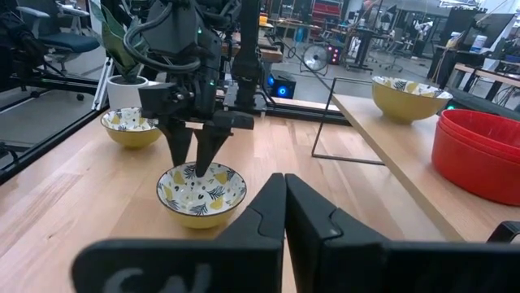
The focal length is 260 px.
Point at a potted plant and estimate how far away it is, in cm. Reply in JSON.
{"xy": [123, 84], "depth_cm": 65.9}
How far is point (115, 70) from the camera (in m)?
0.678
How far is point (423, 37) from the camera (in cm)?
434.9
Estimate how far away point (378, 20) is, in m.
4.539
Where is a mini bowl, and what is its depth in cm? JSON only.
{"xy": [410, 101], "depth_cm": 40.6}
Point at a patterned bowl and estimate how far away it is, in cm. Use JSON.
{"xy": [201, 199], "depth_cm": 40.2}
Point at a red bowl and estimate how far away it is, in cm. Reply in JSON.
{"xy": [483, 173], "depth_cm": 26.1}
